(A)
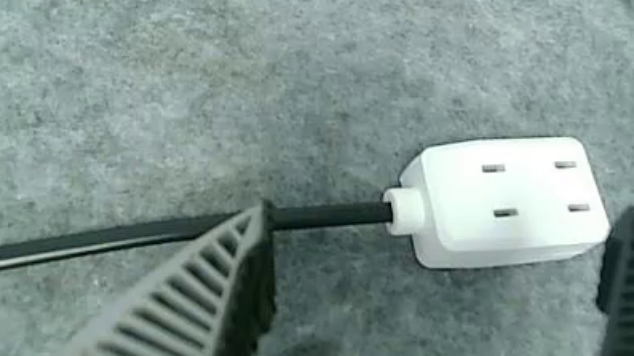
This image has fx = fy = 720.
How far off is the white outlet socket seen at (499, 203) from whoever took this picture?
Around 0.178 meters.
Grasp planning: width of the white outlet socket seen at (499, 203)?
Around 0.032 meters.
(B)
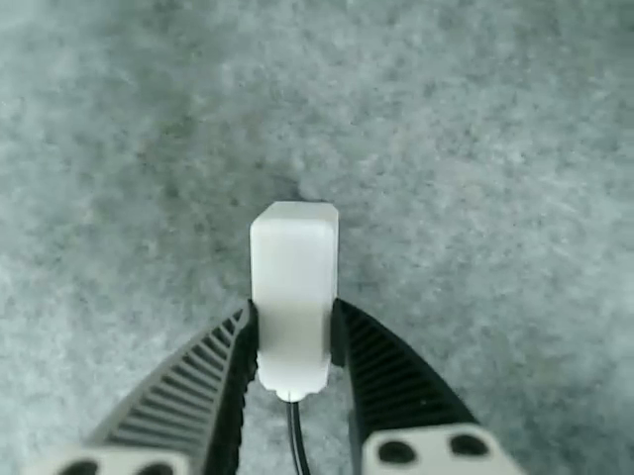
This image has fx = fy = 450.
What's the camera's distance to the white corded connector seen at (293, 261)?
Around 0.115 meters.
